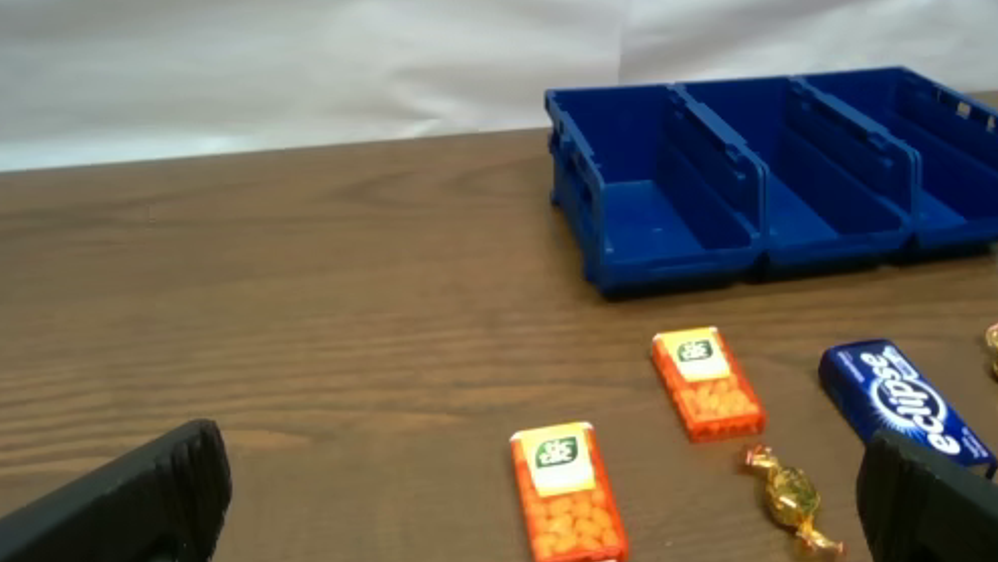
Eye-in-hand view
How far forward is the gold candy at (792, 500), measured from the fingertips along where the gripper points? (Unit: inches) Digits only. 5.0
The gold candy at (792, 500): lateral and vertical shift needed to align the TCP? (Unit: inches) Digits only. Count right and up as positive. [4.0, -5.8]
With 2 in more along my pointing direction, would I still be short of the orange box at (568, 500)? Yep
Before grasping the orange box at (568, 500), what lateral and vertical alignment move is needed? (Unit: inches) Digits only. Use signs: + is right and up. [0.3, -5.9]
